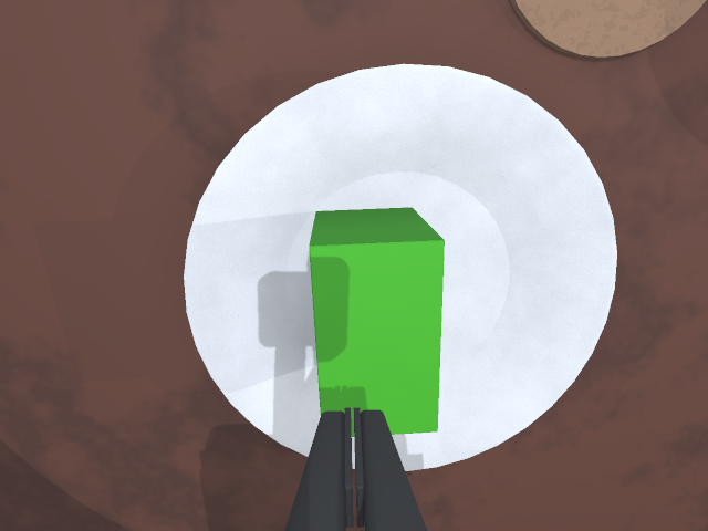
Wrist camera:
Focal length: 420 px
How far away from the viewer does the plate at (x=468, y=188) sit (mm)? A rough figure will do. The estimated depth of the plate at (x=468, y=188) from the camera is 199mm.
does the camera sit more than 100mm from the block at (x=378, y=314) yep
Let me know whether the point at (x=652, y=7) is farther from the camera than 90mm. yep
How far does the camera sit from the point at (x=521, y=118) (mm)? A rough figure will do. The point at (x=521, y=118) appears at a camera distance of 175mm.
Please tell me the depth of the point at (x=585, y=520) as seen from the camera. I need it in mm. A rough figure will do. The point at (x=585, y=520) has a depth from the camera of 276mm.
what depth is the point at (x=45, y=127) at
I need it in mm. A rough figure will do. From the lens, the point at (x=45, y=127) is about 186mm away.
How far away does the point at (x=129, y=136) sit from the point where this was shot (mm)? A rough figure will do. Along the camera's viewing axis, the point at (x=129, y=136) is 189mm out.
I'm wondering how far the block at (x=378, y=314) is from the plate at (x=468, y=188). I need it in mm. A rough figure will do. Going straight from the plate at (x=468, y=188) to the block at (x=378, y=314) covers 87mm.
